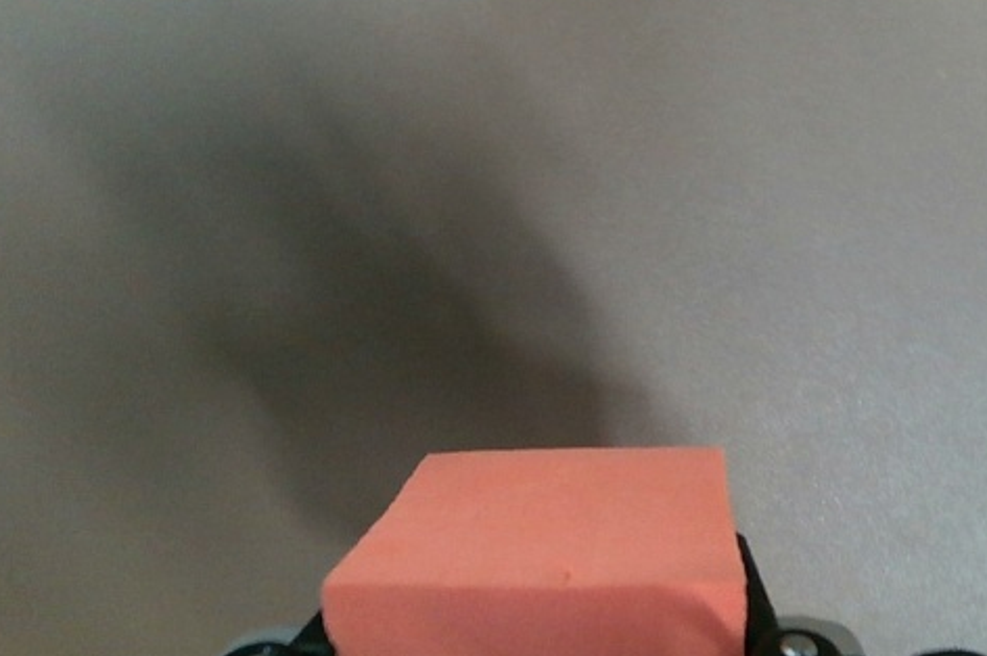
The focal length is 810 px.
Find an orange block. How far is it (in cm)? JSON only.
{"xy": [540, 608], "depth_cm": 11.1}
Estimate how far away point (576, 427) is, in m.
0.224
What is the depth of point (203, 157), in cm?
23.1
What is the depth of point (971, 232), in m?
0.222
